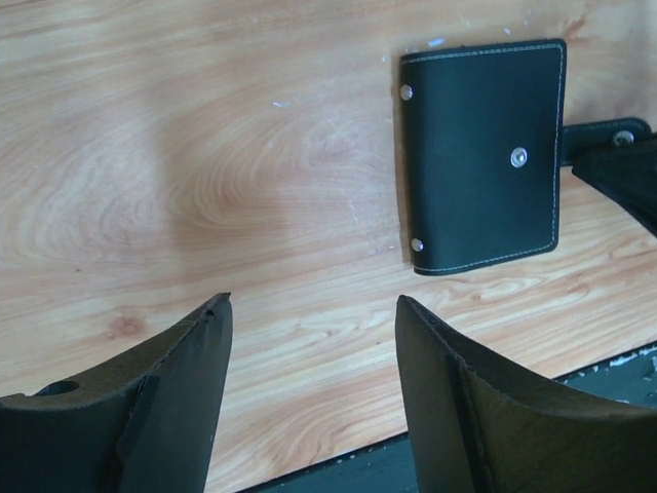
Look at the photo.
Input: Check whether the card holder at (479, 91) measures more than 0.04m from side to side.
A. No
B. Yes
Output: B. Yes
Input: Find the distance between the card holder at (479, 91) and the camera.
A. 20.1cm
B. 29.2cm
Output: A. 20.1cm
